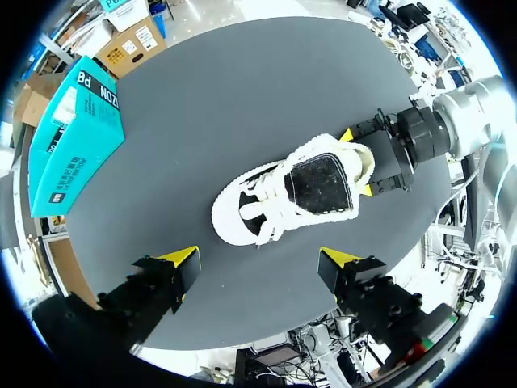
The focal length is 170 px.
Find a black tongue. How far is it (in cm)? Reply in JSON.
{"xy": [317, 186], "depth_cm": 17.4}
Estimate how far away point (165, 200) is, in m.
0.26
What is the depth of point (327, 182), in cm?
17.0
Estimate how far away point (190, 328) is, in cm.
25.0
